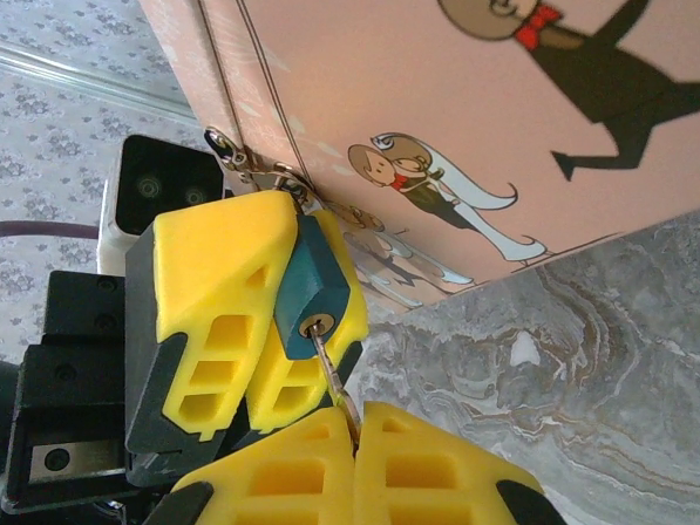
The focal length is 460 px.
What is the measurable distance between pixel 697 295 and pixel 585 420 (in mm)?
66

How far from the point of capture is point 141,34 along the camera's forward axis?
0.680 metres

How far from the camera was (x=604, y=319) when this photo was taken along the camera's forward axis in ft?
0.624

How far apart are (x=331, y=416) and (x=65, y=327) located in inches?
3.87

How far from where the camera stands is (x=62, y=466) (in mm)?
128

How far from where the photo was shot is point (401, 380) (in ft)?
1.157

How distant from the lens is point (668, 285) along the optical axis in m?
0.166

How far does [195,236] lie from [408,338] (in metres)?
0.270

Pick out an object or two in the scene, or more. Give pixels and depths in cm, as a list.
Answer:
- key (333,373): 10.0 cm
- small dark-grey padlock (310,284): 9.7 cm

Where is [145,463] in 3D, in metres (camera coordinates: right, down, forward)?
(-0.053, 0.052, 0.118)

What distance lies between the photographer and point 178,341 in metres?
0.098

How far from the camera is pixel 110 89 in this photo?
0.778m

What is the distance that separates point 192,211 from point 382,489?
0.077 m

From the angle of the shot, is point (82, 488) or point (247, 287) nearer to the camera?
point (247, 287)

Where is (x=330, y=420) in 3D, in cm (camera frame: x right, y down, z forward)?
(-0.4, 2.9, 8.5)

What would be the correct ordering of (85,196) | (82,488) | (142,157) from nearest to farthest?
(82,488) < (142,157) < (85,196)

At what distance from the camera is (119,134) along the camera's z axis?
0.782 metres

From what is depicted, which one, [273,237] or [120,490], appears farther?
[120,490]
